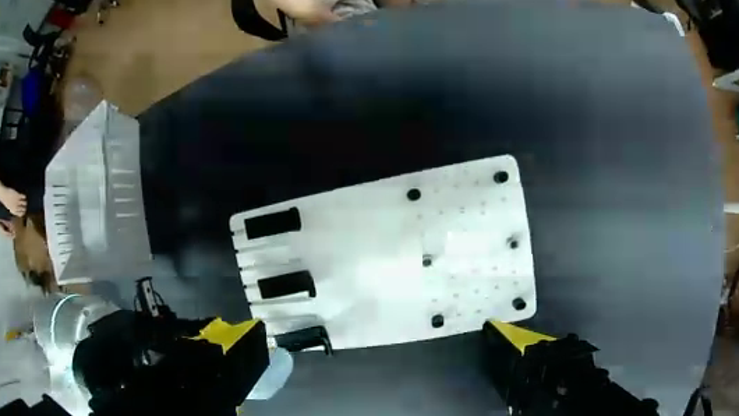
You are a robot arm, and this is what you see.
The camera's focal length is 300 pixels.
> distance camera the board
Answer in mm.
Approximately 266 millimetres
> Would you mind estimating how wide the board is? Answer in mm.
Approximately 158 millimetres
